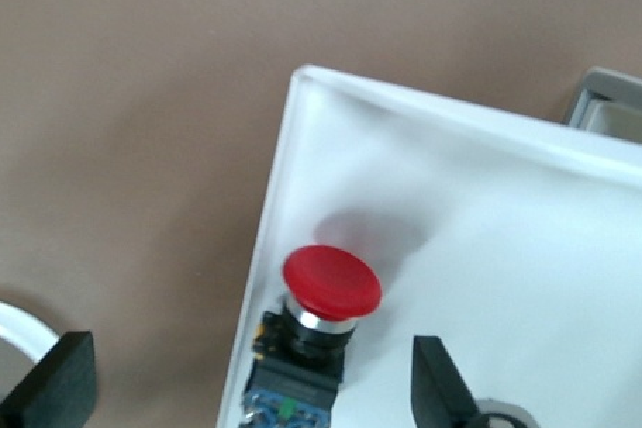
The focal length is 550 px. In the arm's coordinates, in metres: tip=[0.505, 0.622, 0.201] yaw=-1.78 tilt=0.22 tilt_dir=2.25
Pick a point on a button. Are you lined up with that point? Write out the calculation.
Button: pixel (310, 340)
Spot straight below the gripper: (280, 275)
Error right in the picture ≈ 0.011 m
Error up in the picture ≈ -0.028 m
Picture right, in the arm's axes = (cos(yaw), sin(yaw)) = (cos(-1.78), sin(-1.78)) = (-0.208, -0.978)
Picture up, in the arm's axes = (-sin(yaw), cos(yaw)) = (0.978, -0.208)
Move = error right * picture right + error up * picture up = 0.011 * (-0.208, -0.978) + (-0.028) * (0.978, -0.208) = (-0.030, -0.005) m
Target = tip + move = (0.505, 0.622) + (-0.030, -0.005) = (0.475, 0.617) m
Length of the move = sqrt((-0.030)^2 + (-0.005)^2) = 0.030 m
Lined up (within 0.02 m)? 0.030 >= 0.02, so no
